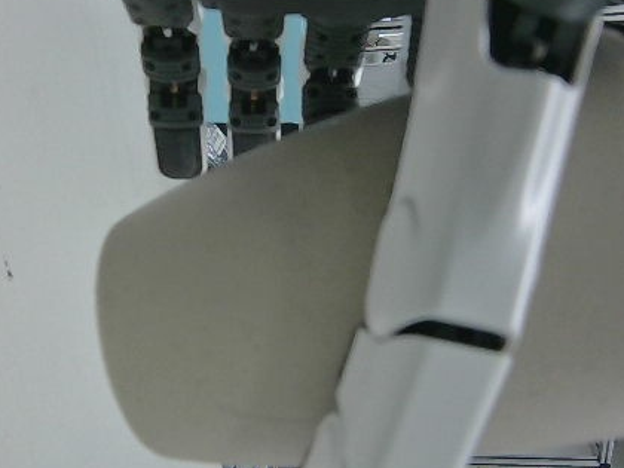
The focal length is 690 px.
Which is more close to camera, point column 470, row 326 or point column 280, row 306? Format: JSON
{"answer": "point column 470, row 326"}
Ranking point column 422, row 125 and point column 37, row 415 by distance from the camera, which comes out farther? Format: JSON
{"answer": "point column 37, row 415"}
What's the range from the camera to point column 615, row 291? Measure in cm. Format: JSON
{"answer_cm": 10.1}
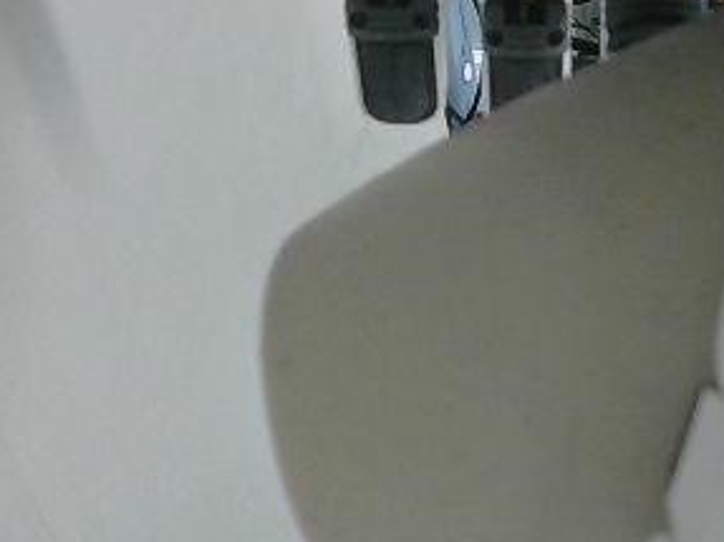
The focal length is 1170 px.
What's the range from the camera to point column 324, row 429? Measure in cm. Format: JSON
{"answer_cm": 11.9}
